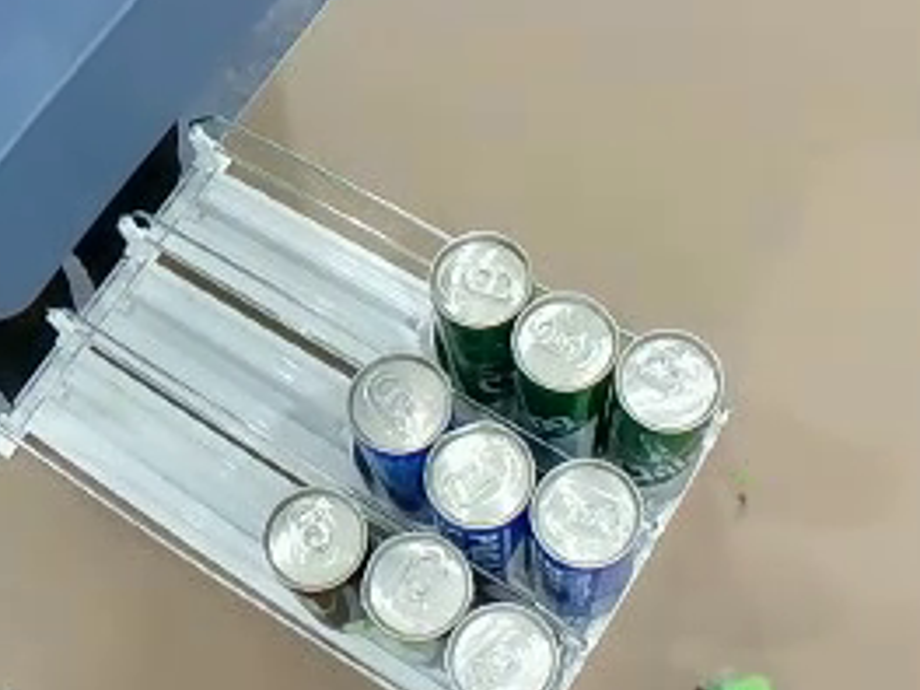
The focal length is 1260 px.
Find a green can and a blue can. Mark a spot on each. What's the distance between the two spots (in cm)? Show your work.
Green can: at (673, 376), depth ≈ 58.3 cm
Blue can: at (477, 467), depth ≈ 57.8 cm
Gap in the image plane ≈ 10.3 cm
Depth gap = 58.3 - 57.8 = 0.5 cm
Total distance = √(gap in the image plane² + depth gap²) = √(10.3² + 0.5²) = 10.3 cm
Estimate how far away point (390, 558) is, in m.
0.58
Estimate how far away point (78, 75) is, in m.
0.50
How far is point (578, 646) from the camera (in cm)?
66.5
